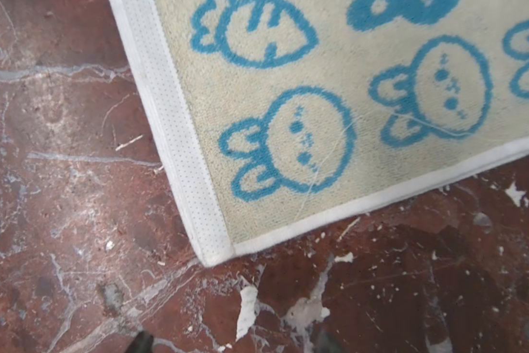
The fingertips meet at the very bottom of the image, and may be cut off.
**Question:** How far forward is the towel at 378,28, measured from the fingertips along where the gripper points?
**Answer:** 11.6 cm forward.

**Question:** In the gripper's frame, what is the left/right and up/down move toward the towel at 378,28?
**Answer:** Shift 7.9 cm right and 6.9 cm up.

